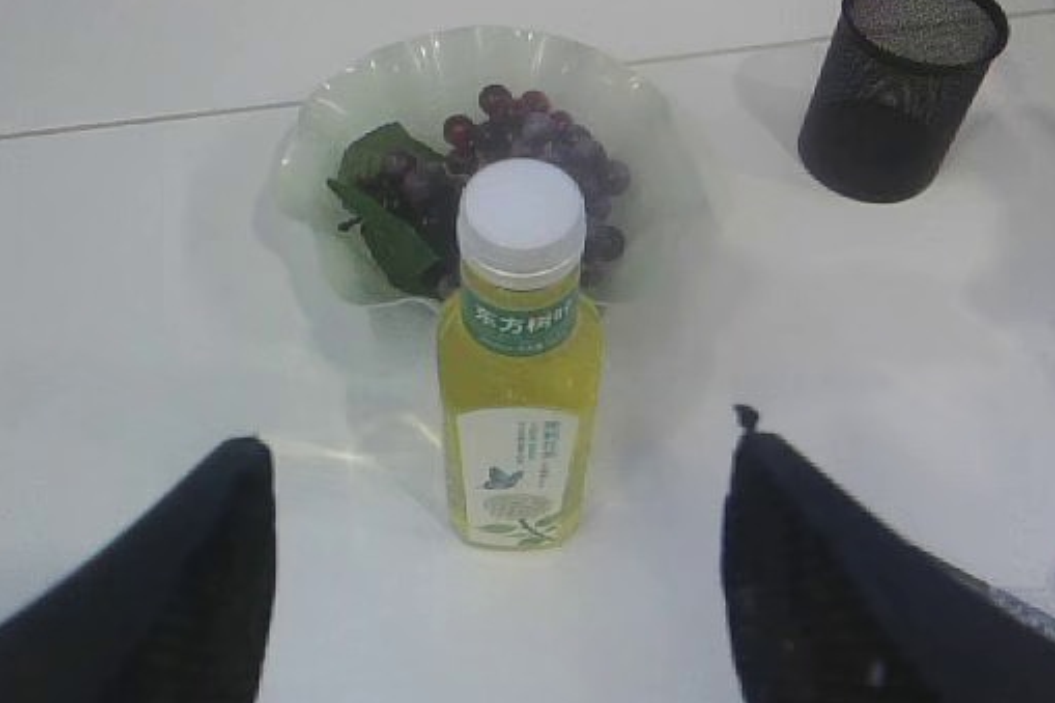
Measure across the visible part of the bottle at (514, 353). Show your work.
Actual size: about 5.7 cm
Endpoints: (438, 353), (600, 353)
Apparent size = 600 - 438 = 162 px
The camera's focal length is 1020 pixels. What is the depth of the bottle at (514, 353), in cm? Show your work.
Distance = focal length * actual size / apparent size = 1020 * 5.7 / 162 = 35.9 cm
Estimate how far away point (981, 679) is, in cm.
7.2
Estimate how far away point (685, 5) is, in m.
0.696
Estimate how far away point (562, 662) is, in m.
0.424
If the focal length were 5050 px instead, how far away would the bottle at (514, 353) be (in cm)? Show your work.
Distance = focal length * actual size / apparent size = 5050 * 5.7 / 162 = 177.7 cm
